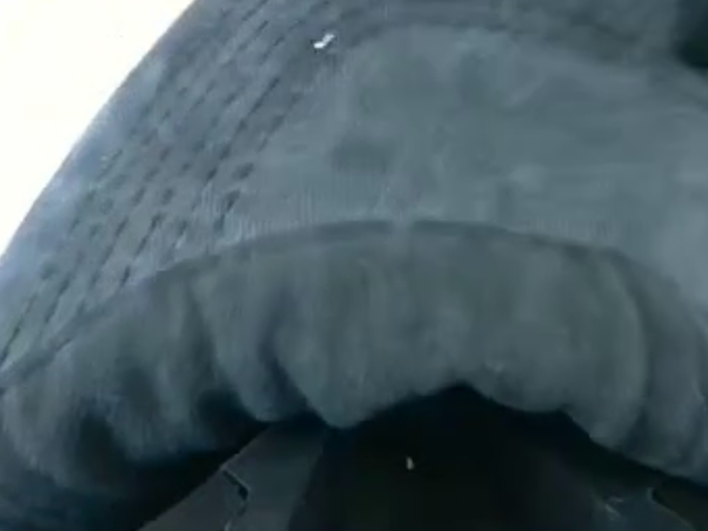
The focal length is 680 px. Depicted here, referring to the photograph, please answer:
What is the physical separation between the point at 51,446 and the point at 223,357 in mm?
23

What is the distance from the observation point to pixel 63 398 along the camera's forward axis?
0.253 ft

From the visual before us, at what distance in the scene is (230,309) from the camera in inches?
2.98

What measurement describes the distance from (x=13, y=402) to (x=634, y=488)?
0.071m

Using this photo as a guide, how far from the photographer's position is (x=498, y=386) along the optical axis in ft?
0.240

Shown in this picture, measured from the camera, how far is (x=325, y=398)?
0.250ft

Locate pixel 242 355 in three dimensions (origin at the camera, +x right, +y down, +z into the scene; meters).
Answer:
(-0.013, 0.010, 0.076)

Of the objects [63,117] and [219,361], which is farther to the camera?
[63,117]

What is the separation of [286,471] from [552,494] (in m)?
0.033

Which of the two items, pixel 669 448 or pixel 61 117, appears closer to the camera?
pixel 669 448

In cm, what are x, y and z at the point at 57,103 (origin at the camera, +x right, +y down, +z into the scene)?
(-5.9, -3.2, 13.5)

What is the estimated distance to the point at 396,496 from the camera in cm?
10.6

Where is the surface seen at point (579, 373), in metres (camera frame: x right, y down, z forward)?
(0.024, 0.012, 0.071)

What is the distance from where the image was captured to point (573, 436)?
84mm

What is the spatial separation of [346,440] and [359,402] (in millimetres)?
20

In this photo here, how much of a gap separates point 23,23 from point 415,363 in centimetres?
11.4

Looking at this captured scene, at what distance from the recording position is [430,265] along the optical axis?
0.073 metres

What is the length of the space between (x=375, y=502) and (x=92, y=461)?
0.046 m

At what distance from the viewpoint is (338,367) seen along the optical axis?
0.247 feet

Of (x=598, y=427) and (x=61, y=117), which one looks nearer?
(x=598, y=427)

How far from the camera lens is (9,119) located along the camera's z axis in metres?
0.132
